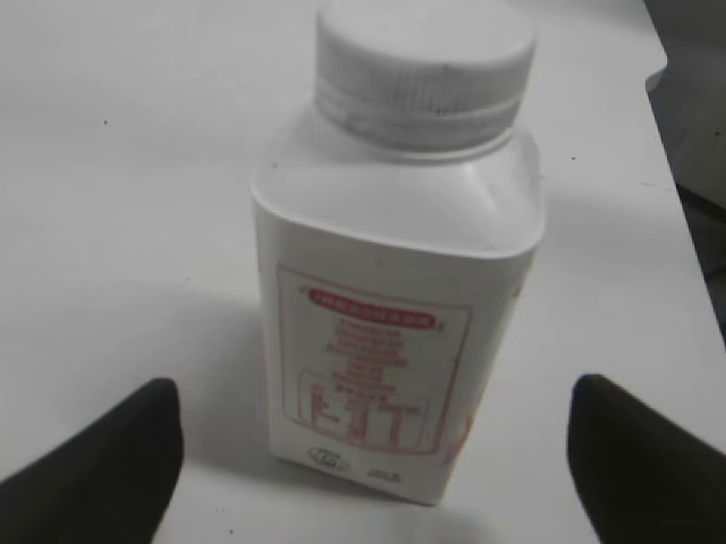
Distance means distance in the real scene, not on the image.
What's the spatial distance between the spot at pixel (123, 91) and the spot at pixel (693, 159)? 36.7 inches.
Are the camera and the spot at pixel (693, 159) separated by more than 60 inches? No.
what is distance between the spot at pixel (479, 503) and the spot at pixel (84, 345) 5.3 inches.
I want the depth gap: how far behind the spot at pixel (421, 483) is the spot at pixel (123, 91)? 4.7 inches.
14 inches — is the spot at pixel (39, 252) closer than that to the camera? Yes.
Kindly provide the distance between the spot at pixel (421, 483) and the spot at pixel (39, 252). 6.1 inches.
the depth at the spot at pixel (86, 342)? 7.2 inches.
